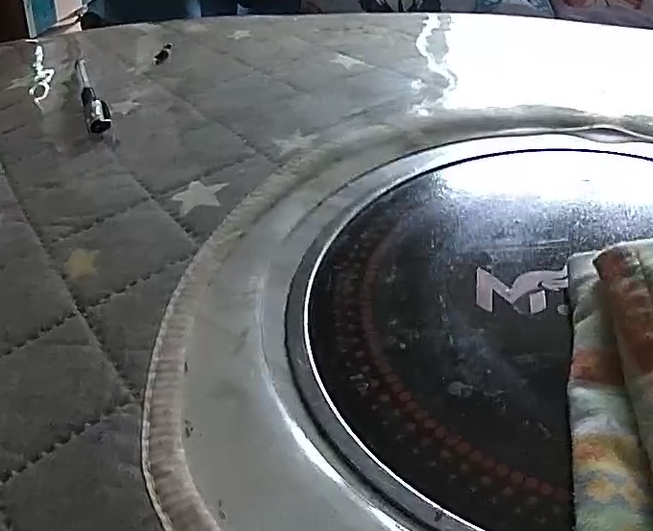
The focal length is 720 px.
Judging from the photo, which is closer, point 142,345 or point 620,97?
point 142,345

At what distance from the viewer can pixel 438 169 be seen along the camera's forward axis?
316 millimetres

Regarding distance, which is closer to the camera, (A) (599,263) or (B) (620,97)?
(A) (599,263)

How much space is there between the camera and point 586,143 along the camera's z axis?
1.077 feet

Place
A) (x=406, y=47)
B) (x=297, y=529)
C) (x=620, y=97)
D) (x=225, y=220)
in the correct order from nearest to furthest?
(x=297, y=529)
(x=225, y=220)
(x=620, y=97)
(x=406, y=47)

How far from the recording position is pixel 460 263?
0.835 feet

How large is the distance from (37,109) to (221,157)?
0.571 ft

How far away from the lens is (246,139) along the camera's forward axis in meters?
0.349

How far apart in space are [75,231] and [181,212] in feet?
0.157

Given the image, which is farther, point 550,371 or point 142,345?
point 142,345

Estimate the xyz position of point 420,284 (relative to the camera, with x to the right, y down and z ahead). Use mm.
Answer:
(33, 7, 246)

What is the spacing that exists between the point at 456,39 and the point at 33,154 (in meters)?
0.276

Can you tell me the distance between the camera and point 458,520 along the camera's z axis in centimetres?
16.7

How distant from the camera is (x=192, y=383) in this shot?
214 millimetres

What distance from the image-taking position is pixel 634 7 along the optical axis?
1.550 m

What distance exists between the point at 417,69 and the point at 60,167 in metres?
0.212

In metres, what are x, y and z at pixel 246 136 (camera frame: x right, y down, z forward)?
(-0.041, -0.065, 0.354)

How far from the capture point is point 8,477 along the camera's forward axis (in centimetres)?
19.0

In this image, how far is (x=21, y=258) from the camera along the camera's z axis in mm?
283

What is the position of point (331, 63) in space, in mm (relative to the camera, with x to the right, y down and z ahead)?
(-1, -125, 434)

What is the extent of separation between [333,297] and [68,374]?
0.093 meters

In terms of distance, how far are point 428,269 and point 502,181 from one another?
73 mm

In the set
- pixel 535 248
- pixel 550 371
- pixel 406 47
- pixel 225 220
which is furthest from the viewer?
pixel 406 47
